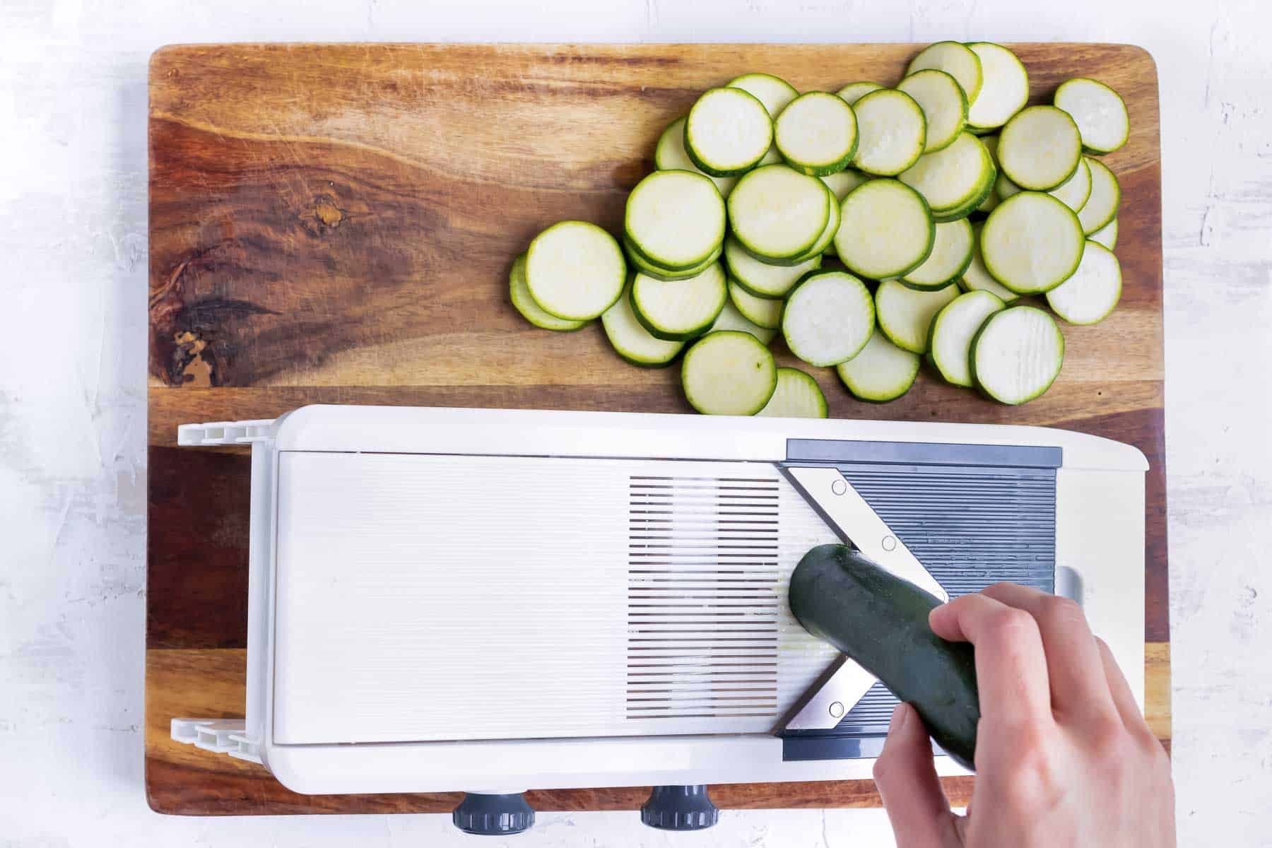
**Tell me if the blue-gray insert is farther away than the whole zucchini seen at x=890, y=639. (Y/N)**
Y

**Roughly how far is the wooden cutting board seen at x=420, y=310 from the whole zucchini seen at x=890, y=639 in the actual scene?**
26.0 cm

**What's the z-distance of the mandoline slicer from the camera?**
49.7 cm

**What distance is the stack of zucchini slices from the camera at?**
58.2 cm

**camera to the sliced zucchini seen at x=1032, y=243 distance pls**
58.7 cm

